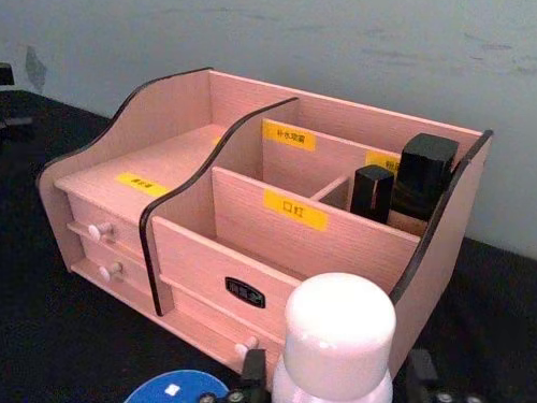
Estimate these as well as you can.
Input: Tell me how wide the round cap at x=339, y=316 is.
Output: 3 centimeters
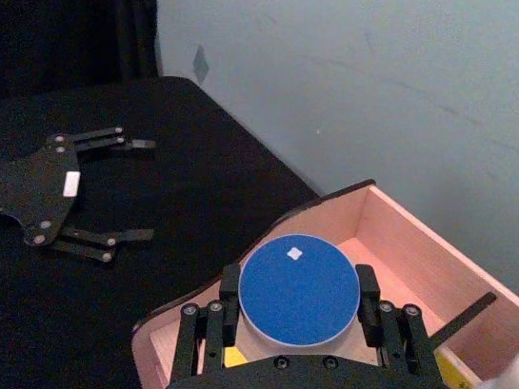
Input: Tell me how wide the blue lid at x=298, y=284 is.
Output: 5 centimeters
